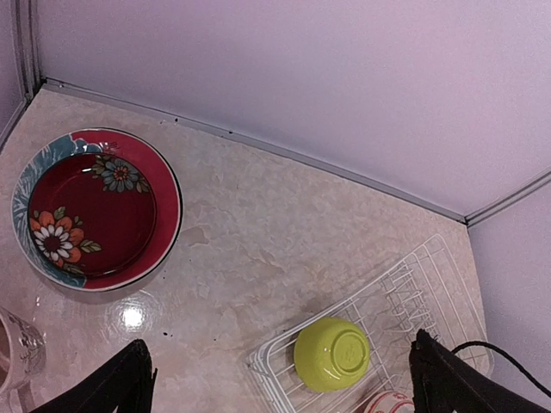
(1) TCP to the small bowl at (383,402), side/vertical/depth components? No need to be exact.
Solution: 16 cm to the right / 34 cm down / 14 cm forward.
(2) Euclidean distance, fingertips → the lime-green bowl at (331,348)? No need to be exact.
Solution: 29 cm.
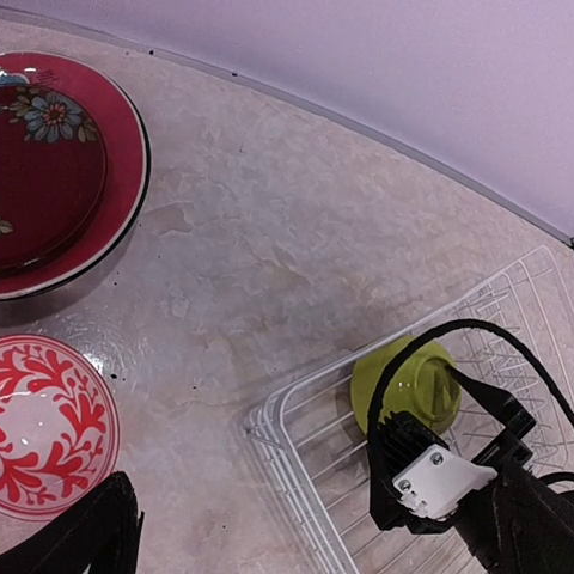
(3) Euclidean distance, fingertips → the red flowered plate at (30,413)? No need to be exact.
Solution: 24 cm.
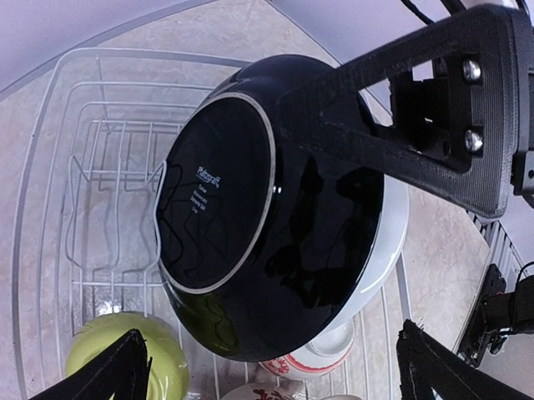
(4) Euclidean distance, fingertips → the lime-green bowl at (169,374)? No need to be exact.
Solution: 14 cm.
